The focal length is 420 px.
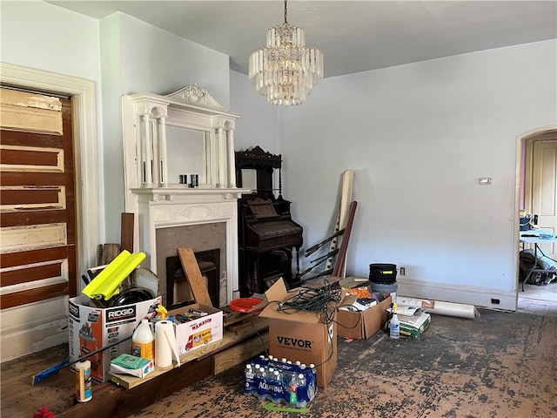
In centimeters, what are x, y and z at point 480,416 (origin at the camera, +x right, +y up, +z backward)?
(119, -122, -246)

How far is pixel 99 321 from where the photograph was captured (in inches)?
108

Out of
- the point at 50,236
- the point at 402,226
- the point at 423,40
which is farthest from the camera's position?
the point at 402,226

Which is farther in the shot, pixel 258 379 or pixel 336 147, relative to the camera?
pixel 336 147

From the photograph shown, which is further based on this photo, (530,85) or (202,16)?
(530,85)

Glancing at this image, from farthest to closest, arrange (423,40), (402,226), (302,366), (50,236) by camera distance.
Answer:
(402,226) > (423,40) > (50,236) > (302,366)

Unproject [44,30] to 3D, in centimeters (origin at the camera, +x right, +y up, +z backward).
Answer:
(-192, 146, -344)

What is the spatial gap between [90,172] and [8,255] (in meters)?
0.95

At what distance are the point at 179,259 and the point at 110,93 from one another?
5.40 feet

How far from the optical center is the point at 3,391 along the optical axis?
9.21 feet

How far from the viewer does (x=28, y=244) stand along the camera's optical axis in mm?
3484

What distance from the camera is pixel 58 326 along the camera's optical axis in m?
3.66

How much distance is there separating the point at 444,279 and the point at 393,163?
1576mm

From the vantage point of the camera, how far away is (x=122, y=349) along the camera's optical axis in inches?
111

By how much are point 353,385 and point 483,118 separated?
138 inches

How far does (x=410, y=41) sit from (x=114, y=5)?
2.94m

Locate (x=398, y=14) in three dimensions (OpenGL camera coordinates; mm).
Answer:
(1076, 1749, -3768)

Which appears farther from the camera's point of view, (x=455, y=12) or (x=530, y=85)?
(x=530, y=85)

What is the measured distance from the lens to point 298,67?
2793 mm

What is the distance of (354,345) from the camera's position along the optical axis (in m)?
3.58

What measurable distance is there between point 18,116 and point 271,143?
3458 millimetres

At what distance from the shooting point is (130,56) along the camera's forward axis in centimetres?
380

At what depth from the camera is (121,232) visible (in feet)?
12.4
